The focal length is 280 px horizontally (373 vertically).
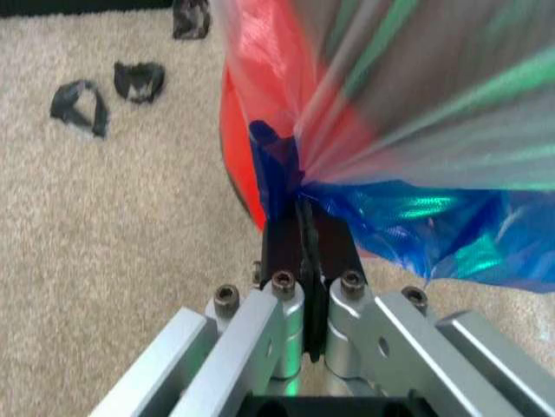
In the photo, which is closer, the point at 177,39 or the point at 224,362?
the point at 224,362

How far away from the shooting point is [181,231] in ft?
1.16

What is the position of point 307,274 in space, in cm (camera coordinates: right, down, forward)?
(1.1, 1.7, 9.9)

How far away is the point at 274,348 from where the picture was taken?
8.1 centimetres

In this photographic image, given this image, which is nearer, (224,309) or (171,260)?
(224,309)

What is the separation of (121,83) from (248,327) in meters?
0.40

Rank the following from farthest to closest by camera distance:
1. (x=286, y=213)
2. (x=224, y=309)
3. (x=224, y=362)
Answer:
1. (x=286, y=213)
2. (x=224, y=309)
3. (x=224, y=362)

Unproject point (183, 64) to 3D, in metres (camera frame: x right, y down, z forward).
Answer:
(-0.141, -0.165, 0.425)

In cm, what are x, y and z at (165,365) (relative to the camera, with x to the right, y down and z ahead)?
(-2.6, 2.7, 6.5)

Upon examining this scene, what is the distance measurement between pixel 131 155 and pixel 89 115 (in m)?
0.06

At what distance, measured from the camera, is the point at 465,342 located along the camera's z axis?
72 mm

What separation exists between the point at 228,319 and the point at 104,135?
35.1 cm

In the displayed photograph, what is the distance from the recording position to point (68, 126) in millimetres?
344

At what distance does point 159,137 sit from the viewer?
14.93 inches

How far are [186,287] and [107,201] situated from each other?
0.12 meters

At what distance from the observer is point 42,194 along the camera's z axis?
0.32 metres

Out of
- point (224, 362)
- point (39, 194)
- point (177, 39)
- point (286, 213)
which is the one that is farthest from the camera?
point (177, 39)

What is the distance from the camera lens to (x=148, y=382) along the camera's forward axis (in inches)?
2.45

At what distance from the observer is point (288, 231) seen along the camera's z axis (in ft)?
0.38

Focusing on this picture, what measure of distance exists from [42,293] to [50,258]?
0.092 ft

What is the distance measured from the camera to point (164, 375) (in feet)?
0.21

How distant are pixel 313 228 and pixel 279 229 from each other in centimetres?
1.4

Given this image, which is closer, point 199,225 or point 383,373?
point 383,373
